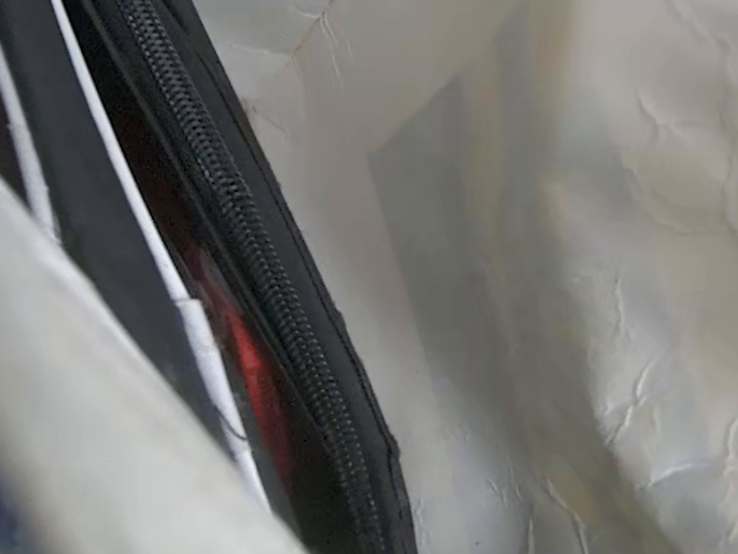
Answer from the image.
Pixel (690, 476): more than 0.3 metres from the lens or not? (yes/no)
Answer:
No.
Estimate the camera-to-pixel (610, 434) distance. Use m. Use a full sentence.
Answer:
From the lens, pixel (610, 434) is about 0.226 metres away.
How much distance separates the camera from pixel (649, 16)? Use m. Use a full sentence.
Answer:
The estimated depth of pixel (649, 16) from the camera is 0.206 metres.
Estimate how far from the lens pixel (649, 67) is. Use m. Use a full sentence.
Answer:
Measured from the camera, pixel (649, 67) is 0.206 metres away.
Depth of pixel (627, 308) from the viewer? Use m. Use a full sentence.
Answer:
The distance between the lens and pixel (627, 308) is 0.214 metres.
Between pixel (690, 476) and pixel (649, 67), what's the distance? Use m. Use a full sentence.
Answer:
The distance separating pixel (690, 476) and pixel (649, 67) is roughly 0.112 metres.
